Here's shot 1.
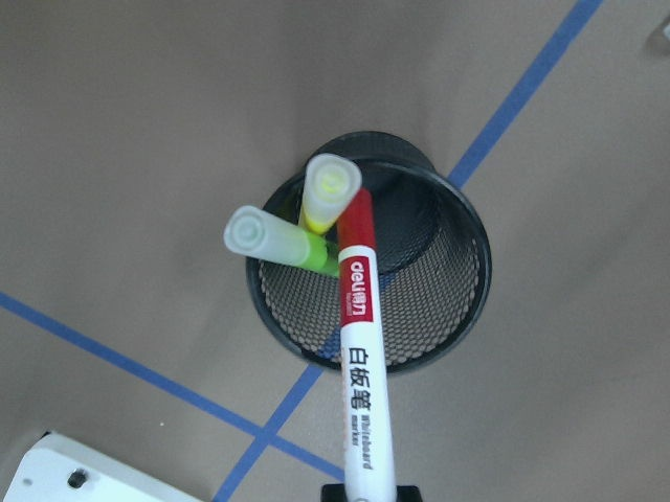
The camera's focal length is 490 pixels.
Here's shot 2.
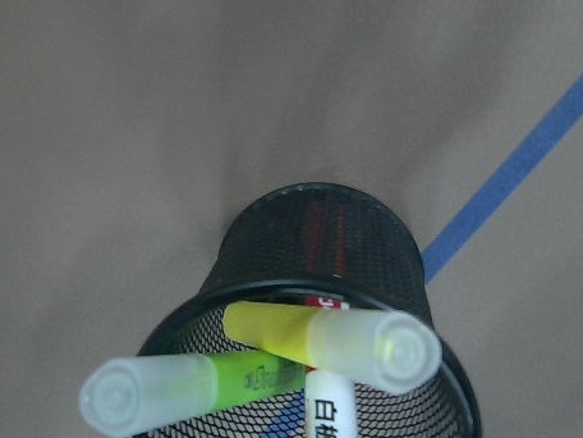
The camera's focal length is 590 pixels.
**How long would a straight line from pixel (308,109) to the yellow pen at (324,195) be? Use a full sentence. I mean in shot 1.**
Measured point to point, pixel (308,109) and the yellow pen at (324,195) are 11.0 cm apart.

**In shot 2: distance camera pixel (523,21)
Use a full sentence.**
The estimated depth of pixel (523,21) from the camera is 20.0 cm.

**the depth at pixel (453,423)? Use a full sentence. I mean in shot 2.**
Pixel (453,423) lies at roughly 15.4 cm from the camera.

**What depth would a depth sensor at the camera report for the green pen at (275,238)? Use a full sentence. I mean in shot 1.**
Measured from the camera, the green pen at (275,238) is 15.7 cm away.

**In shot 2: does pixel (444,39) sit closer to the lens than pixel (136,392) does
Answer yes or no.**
No.

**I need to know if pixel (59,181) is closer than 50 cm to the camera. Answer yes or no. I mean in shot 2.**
Yes.

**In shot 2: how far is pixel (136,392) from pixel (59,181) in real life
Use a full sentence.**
Pixel (59,181) and pixel (136,392) are 13.6 cm apart.

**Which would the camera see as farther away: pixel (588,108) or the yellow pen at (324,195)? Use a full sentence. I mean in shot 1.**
Seen from the camera, of pixel (588,108) and the yellow pen at (324,195) the further one is pixel (588,108).

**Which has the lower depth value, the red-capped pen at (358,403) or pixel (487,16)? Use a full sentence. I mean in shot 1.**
Of the red-capped pen at (358,403) and pixel (487,16), the one in front from the camera's view is the red-capped pen at (358,403).

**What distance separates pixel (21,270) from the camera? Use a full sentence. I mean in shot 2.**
The depth at pixel (21,270) is 24.8 cm.

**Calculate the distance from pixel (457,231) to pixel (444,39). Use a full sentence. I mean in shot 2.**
In the real scene, pixel (457,231) and pixel (444,39) are separated by 7.0 cm, point to point.

